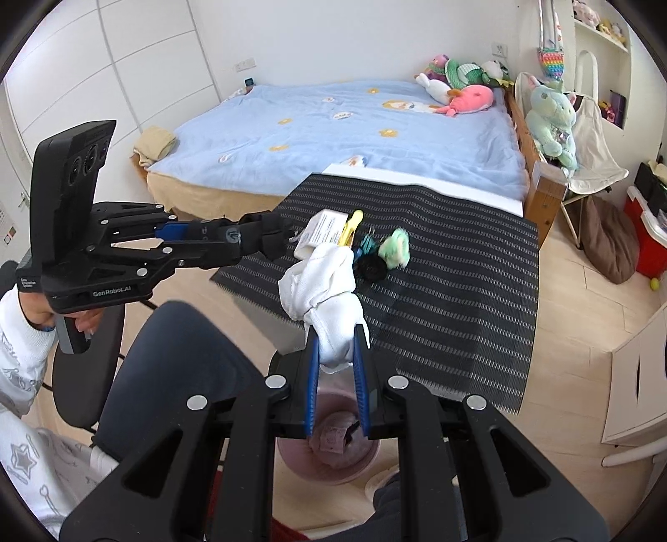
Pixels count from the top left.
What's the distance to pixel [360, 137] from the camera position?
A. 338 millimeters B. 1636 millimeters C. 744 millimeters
C
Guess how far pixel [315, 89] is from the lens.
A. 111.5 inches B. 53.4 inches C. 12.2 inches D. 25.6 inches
B
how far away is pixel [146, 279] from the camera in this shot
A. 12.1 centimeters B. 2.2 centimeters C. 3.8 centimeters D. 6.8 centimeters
A
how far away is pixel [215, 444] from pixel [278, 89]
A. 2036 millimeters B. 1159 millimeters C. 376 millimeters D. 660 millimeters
A
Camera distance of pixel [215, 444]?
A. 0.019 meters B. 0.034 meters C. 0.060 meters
C
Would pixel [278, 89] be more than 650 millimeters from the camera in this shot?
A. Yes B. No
A
